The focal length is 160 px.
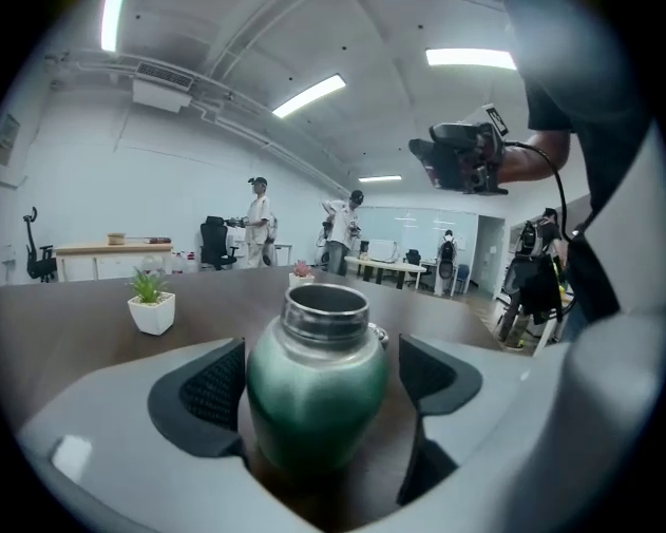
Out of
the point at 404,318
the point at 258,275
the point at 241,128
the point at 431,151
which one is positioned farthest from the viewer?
the point at 241,128

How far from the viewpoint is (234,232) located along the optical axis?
2.999 meters

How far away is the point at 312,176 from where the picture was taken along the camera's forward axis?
4.535 m

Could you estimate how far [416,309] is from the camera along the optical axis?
41.2cm

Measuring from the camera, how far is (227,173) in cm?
254.6

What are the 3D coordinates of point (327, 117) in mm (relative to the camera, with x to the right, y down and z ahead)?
(-95, -3392, 2813)

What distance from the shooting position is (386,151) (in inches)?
153.51

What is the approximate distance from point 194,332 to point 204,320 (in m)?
0.040

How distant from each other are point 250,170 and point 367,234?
427.4cm

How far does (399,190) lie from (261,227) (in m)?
4.975

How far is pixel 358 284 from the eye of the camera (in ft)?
2.082

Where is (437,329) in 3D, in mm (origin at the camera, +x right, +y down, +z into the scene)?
(228, 138, 300)

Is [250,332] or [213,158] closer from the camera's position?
[250,332]

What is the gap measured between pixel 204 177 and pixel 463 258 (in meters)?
6.810

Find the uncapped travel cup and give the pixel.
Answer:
(317,393)

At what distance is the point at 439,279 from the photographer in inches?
137.00

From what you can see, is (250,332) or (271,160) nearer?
(250,332)

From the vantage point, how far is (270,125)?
106.37 inches
